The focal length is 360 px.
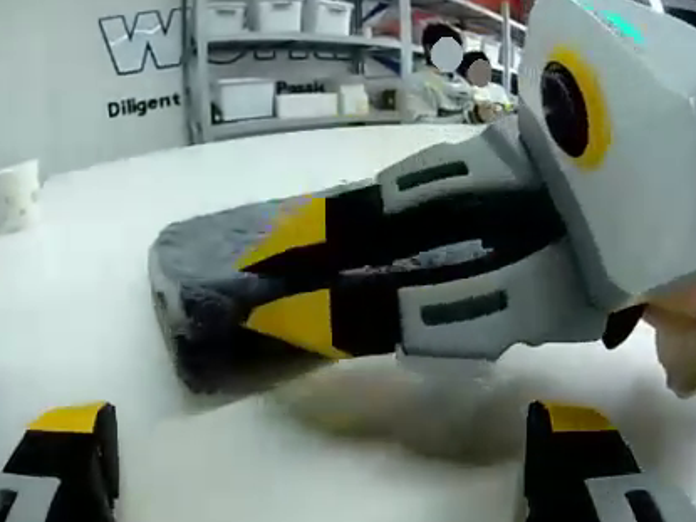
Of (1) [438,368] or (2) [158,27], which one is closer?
(1) [438,368]

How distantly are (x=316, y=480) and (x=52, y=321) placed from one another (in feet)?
0.646

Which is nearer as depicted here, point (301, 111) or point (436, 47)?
point (436, 47)

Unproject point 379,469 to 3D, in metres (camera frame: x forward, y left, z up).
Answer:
(0.109, -0.012, -0.073)

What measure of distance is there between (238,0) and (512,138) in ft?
9.099

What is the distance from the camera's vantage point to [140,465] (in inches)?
3.94

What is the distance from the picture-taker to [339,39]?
1989 mm

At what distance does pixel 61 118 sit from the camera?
162.9 cm

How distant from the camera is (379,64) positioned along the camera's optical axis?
2880mm

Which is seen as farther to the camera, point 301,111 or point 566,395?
point 301,111

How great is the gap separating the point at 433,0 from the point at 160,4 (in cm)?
225.5

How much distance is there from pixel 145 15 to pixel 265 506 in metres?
2.729

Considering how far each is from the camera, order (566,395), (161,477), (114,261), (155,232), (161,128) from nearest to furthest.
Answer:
1. (161,477)
2. (566,395)
3. (114,261)
4. (155,232)
5. (161,128)

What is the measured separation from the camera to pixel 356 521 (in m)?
0.091

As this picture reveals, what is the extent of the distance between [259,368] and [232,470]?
0.184 ft

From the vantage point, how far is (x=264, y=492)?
99 mm

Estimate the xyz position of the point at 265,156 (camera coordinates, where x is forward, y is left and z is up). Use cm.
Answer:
(64.3, 15.4, 19.7)

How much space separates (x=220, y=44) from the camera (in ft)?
6.335

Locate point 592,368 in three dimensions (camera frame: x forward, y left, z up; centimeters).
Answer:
(14.5, -12.7, -5.5)

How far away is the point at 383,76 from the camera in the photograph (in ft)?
9.652

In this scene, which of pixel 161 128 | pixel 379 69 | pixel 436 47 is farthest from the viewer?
pixel 379 69

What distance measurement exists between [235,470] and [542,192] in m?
0.145

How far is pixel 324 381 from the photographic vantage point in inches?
5.90
